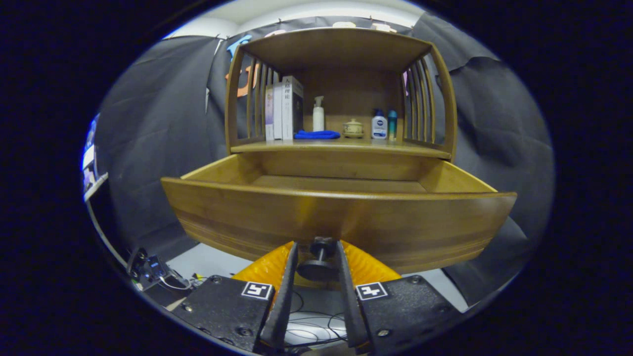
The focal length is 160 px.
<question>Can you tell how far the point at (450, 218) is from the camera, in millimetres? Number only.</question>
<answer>109</answer>
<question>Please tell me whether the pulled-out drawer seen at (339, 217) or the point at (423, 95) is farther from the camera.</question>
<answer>point at (423, 95)</answer>
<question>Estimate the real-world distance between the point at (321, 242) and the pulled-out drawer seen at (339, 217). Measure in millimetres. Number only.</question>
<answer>30</answer>
